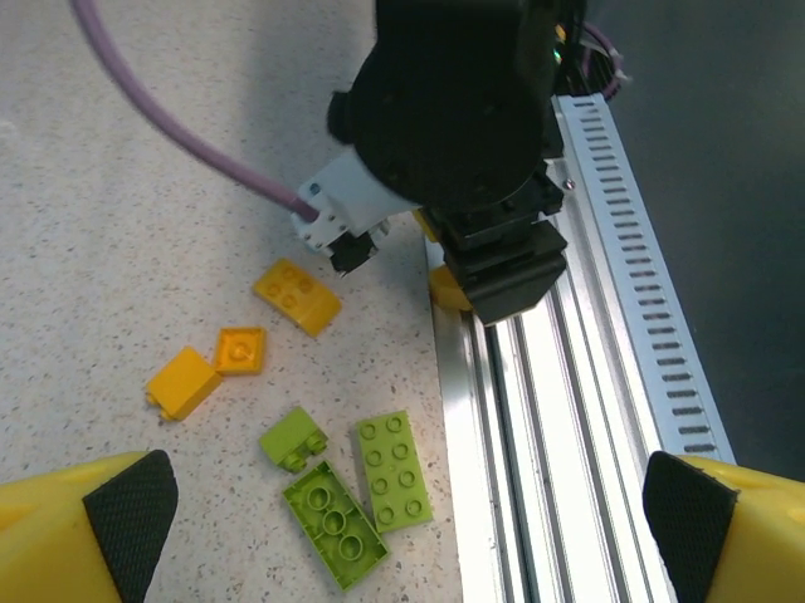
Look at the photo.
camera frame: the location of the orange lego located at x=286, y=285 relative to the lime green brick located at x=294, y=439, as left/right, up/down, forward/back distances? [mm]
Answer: 20 left, 91 up, 63 forward
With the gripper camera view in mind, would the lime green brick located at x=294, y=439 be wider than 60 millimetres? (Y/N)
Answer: N
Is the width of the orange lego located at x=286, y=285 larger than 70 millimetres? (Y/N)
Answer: N
